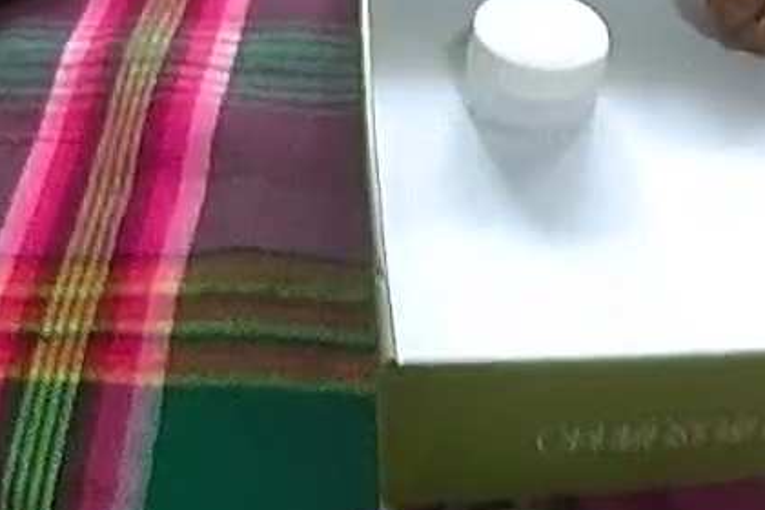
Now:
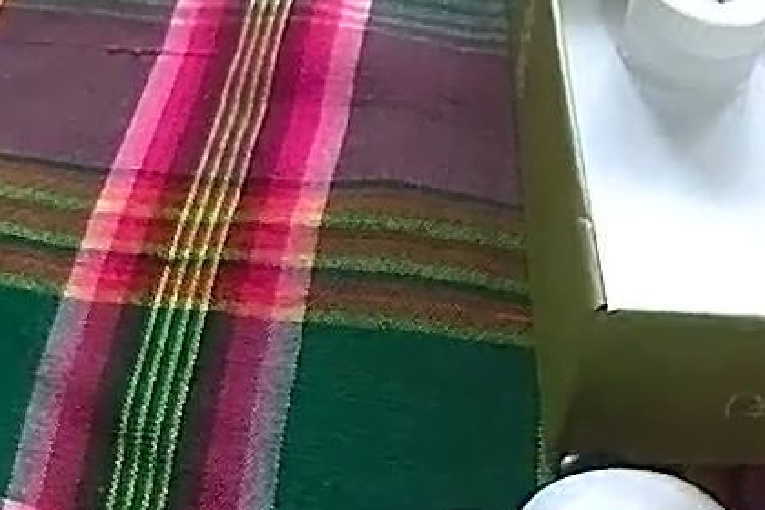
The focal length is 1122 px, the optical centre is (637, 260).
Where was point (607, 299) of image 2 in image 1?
[398, 354]
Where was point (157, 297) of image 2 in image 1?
[33, 371]
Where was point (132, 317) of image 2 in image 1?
[11, 391]
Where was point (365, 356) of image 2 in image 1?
[220, 413]
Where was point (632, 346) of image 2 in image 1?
[434, 395]
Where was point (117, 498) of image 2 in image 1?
out of view
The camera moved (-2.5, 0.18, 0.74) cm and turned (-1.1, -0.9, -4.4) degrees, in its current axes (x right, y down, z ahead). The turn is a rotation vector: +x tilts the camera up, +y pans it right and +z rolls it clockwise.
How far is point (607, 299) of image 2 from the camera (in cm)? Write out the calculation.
In image 1: (398, 354)
Lens distortion: small
Without the rotation = (398, 354) rotated by (1.1, 0.9, 4.4) degrees = (411, 314)
Shift in x = 411 - 607 = -196 px
Pixels from centre = 411 - 637 = -226 px
Depth = (focal length × move right - pixels from centre × move ahead) / shift = (1122 × (-2.5) - (-226) × 0.74) / (-196) = (-2805 - (-167.24)) / (-196) = -2637.76 / (-196) = 13.5 cm
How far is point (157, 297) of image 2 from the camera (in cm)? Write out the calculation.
In image 1: (33, 371)
Lens distortion: too large to triangulate
Depth ≈ 16.1 cm
